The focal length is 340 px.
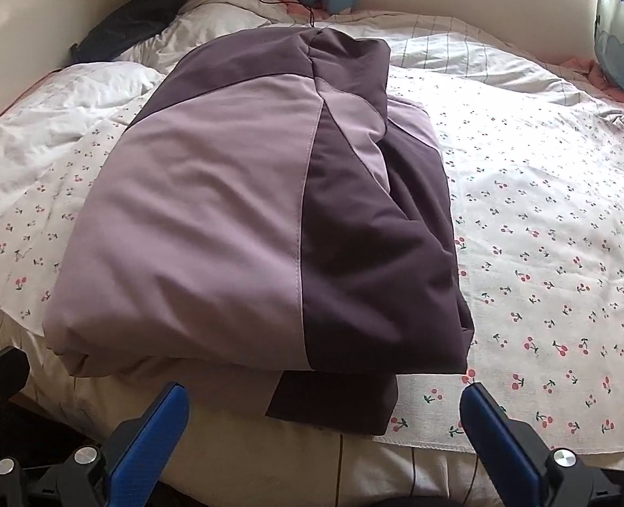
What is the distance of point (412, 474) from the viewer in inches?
7.32

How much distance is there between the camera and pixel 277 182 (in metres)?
0.174

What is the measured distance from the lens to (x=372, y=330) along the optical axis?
0.460ft

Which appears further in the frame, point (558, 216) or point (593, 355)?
point (558, 216)

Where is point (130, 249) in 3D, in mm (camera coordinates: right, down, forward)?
(-96, -4, 160)

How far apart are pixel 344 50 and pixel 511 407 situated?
0.325 m

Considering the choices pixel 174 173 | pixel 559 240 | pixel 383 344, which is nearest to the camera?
pixel 383 344

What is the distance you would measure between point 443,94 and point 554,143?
9.18 inches

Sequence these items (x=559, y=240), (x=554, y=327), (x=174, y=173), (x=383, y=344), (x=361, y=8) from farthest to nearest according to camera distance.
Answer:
(x=361, y=8)
(x=559, y=240)
(x=554, y=327)
(x=174, y=173)
(x=383, y=344)

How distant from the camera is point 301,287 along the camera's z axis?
0.149 m

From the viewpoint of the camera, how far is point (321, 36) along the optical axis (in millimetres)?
255

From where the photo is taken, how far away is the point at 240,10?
0.758m

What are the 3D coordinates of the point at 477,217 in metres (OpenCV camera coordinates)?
(0.184, -0.045, 0.346)

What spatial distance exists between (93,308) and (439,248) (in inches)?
7.08

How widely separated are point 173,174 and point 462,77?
752 millimetres

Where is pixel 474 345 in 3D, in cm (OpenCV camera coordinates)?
(13.1, 7.1, 24.2)

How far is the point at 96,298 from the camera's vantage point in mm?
151

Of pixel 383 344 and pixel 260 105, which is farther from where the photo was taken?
pixel 260 105

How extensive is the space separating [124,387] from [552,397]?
1.134 feet

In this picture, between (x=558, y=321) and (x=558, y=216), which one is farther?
(x=558, y=216)

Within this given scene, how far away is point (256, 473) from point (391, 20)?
110.8cm

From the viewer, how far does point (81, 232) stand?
0.584 ft

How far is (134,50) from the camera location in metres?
0.682
